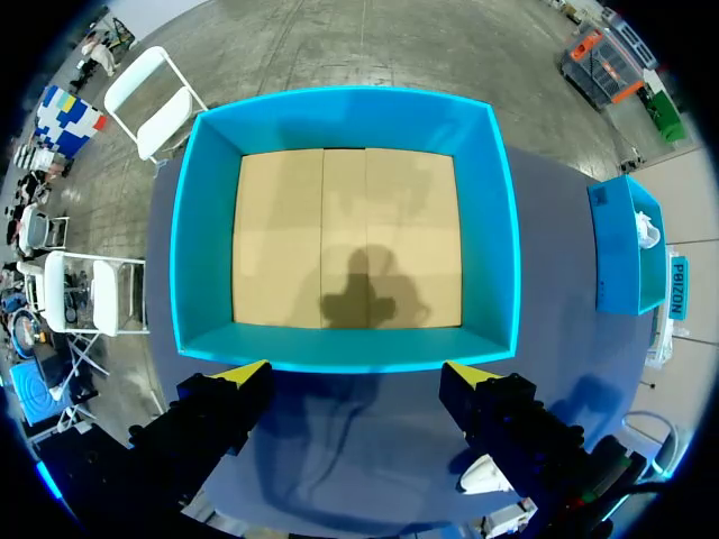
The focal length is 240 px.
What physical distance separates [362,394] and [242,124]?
438mm

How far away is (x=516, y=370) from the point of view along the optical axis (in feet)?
1.130

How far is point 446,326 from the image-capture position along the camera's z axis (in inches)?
13.31

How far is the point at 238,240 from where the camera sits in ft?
1.105

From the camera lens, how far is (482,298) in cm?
27.4

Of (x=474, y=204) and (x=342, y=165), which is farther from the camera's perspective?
(x=342, y=165)

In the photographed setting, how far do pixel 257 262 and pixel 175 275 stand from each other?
143 mm

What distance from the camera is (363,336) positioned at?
30.5 centimetres

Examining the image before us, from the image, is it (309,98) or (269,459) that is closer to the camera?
(309,98)

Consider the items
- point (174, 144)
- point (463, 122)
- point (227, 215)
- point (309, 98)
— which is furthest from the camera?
point (174, 144)

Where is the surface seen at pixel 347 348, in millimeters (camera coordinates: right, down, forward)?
(-11, 80, 251)

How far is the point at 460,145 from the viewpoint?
299mm

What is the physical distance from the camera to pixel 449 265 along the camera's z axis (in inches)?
13.35

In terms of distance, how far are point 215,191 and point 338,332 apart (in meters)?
0.266

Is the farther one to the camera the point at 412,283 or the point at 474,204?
the point at 412,283

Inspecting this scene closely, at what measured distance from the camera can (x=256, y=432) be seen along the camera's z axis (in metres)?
0.341

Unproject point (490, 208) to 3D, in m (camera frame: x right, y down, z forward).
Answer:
(0.159, -0.080, 0.245)

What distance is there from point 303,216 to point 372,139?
0.155 metres

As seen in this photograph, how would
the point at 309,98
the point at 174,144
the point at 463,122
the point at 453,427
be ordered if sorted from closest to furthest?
the point at 309,98
the point at 463,122
the point at 453,427
the point at 174,144

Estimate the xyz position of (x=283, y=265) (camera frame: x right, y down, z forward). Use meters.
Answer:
(-0.109, -0.014, 0.338)

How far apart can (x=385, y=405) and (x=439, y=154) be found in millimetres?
421

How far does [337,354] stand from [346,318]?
0.106 meters

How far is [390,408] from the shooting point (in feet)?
1.125
